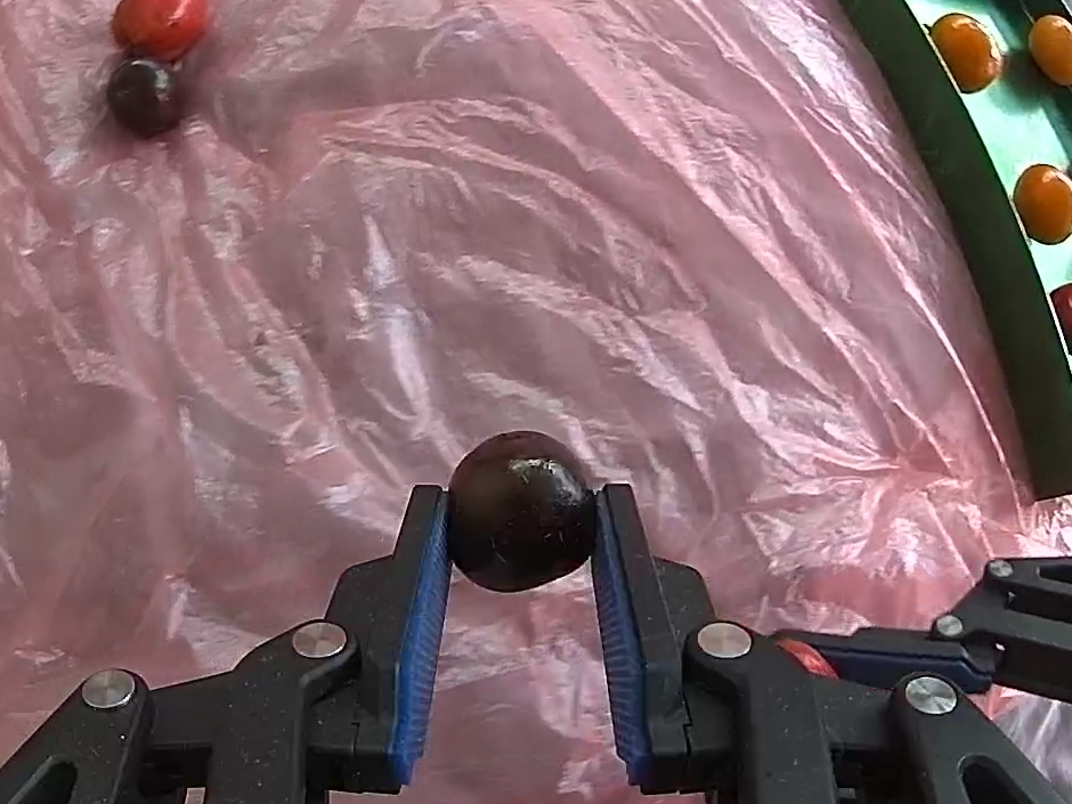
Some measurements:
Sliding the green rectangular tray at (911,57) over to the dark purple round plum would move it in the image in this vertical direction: down.
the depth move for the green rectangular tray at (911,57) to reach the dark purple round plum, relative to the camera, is closer
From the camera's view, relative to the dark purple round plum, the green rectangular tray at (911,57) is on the right.
